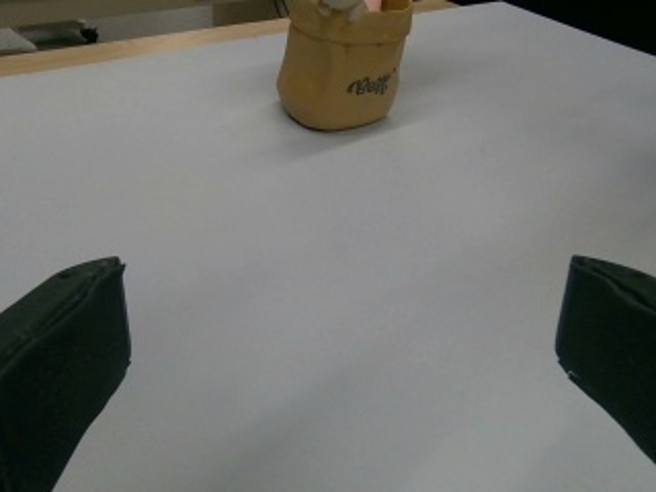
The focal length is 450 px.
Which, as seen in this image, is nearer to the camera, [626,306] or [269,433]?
[626,306]

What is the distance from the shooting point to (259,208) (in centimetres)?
23.9

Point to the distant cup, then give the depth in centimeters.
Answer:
(341,83), 28.3 centimeters

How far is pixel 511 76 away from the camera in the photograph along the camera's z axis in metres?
0.427

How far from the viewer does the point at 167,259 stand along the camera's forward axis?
7.99 inches

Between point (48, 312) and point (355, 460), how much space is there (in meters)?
0.118

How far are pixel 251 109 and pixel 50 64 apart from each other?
0.213 meters

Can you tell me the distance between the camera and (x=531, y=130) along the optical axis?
349 millimetres

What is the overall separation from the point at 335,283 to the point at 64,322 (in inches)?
5.86

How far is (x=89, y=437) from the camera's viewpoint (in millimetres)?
141

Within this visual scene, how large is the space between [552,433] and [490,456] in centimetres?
2.7

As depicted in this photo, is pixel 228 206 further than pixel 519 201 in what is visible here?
No

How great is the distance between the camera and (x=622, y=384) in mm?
78

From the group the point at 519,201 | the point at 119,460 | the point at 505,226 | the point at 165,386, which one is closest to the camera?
the point at 119,460

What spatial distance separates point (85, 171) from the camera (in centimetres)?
24.3

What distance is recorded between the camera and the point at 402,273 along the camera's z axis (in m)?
0.218

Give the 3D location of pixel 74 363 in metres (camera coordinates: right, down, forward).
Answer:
(-0.040, 0.018, 0.067)

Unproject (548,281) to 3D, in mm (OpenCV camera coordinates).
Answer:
(108, 18, 228)
